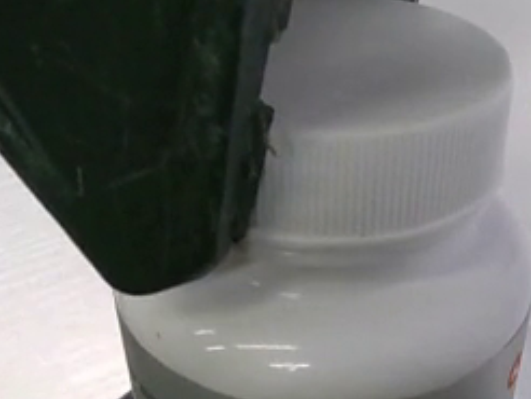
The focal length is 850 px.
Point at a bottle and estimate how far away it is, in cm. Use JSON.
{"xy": [324, 382], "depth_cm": 8.5}
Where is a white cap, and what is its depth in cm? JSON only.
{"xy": [387, 91], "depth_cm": 8.1}
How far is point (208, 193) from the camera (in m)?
0.073
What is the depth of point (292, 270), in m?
0.083
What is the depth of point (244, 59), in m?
0.064
